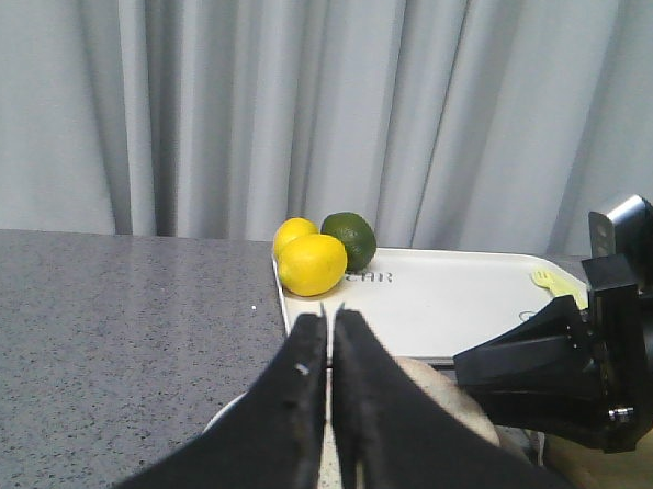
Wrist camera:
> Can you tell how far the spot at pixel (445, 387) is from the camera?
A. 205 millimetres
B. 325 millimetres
B. 325 millimetres
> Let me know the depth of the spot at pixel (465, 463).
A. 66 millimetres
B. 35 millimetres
A. 66 millimetres
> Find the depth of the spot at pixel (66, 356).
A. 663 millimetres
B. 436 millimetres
B. 436 millimetres
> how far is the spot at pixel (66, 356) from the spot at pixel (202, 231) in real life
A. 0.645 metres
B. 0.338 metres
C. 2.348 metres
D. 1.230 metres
B. 0.338 metres
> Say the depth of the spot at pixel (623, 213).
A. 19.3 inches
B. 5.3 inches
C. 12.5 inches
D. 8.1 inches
C. 12.5 inches
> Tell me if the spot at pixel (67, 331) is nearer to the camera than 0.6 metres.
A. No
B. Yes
B. Yes
